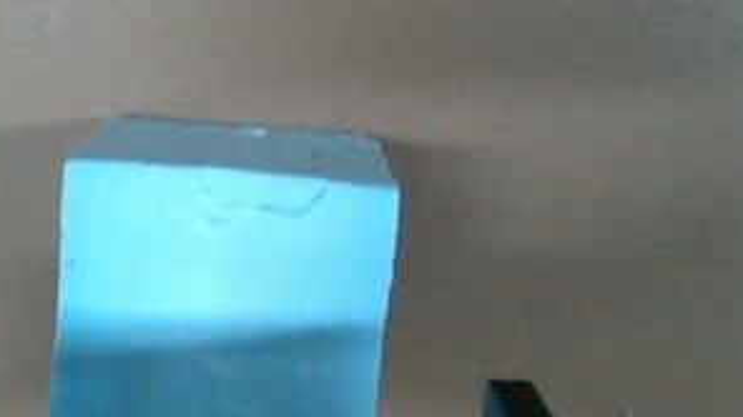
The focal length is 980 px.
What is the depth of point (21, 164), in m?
0.232
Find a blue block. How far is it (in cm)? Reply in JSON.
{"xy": [219, 310], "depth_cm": 16.7}
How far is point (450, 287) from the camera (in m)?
0.233
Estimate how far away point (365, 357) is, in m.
0.167
